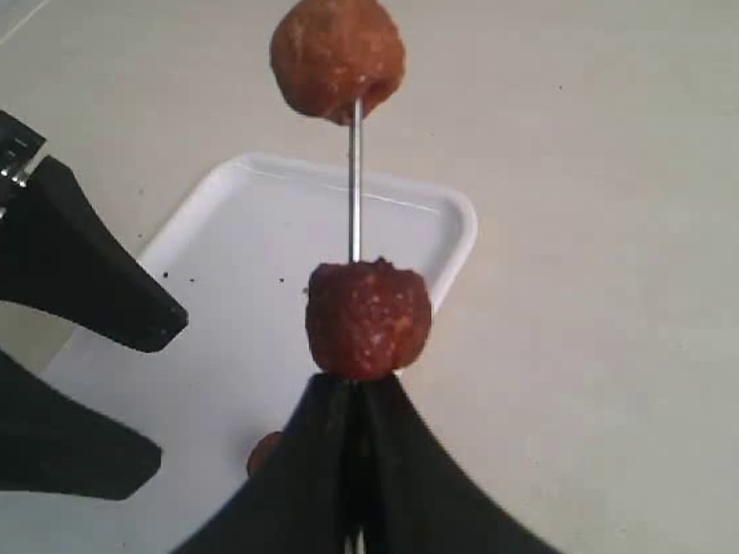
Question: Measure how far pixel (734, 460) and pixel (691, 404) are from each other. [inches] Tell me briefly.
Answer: It's about 0.9 inches.

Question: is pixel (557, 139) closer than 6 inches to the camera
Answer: No.

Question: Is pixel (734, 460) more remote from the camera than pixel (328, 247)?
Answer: No.

